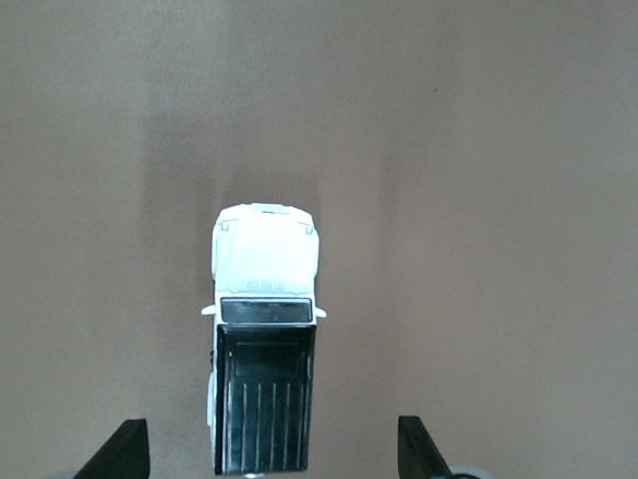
For the fingertips to be even with the jeep seen at (263, 361), the arm must advance 0.022 m.
For a straight-on approach to the jeep seen at (263, 361), shift the end effector 0.007 m left and 0.019 m up.
